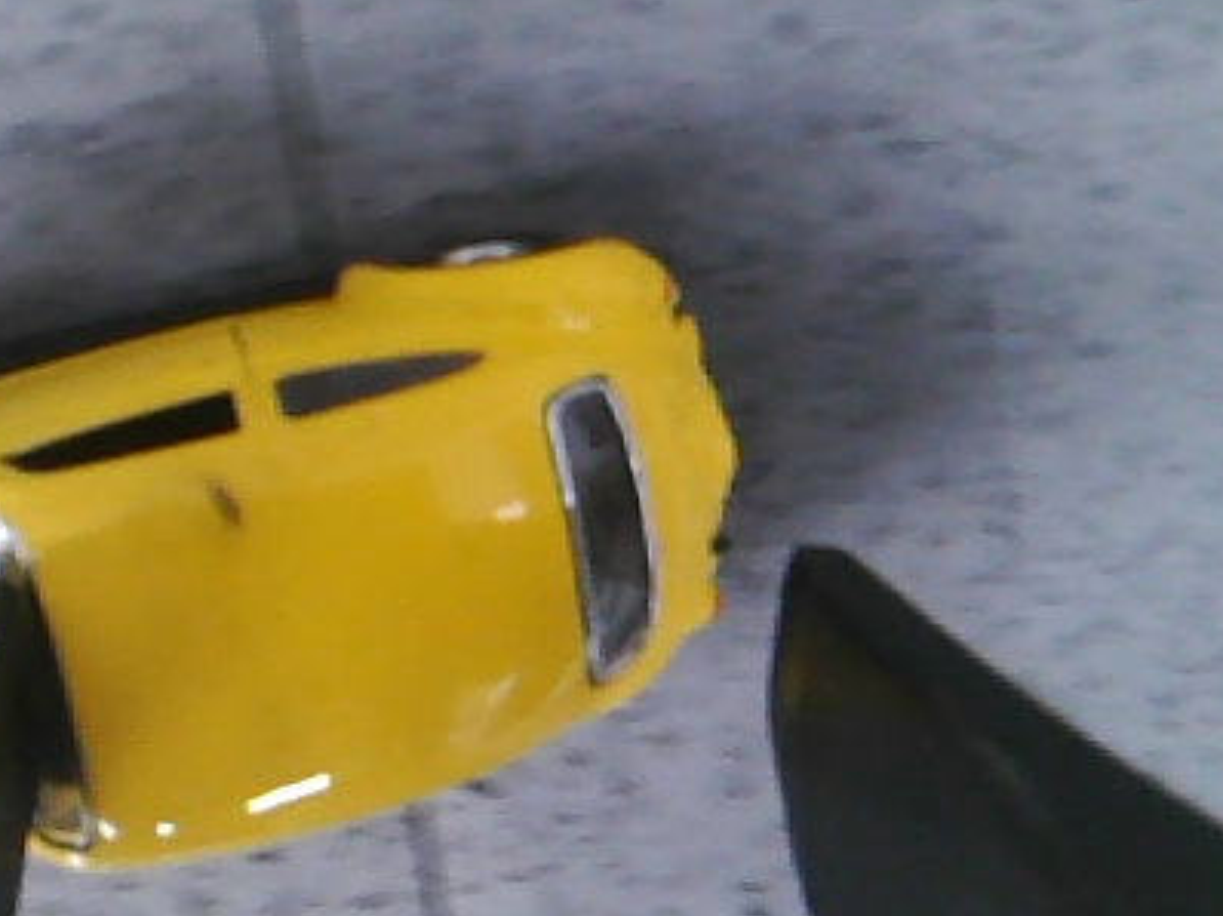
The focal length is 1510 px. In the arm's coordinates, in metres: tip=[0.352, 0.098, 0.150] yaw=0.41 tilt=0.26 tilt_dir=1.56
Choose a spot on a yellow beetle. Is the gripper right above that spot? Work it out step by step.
Yellow beetle: at (348, 542)
Where the gripper would land: (426, 678)
Error right in the picture ≈ -0.005 m
Error up in the picture ≈ 0.010 m
Picture right, in the arm's axes = (cos(yaw), sin(yaw)) = (cos(0.41), sin(0.41)) = (0.917, 0.399)
Picture up, in the arm's axes = (-sin(yaw), cos(yaw)) = (-0.399, 0.917)
Move = error right · picture right + error up · picture up = -0.005 · (0.917, 0.399) + 0.010 · (-0.399, 0.917) = (-0.009, 0.007) m
New position = tip + move = (0.352, 0.098) + (-0.009, 0.007) = (0.343, 0.105) m
Length of the move = √((-0.009)² + 0.007²) = 0.011 m
Lined up (within 0.02 m)? 0.011 < 0.02, so yes
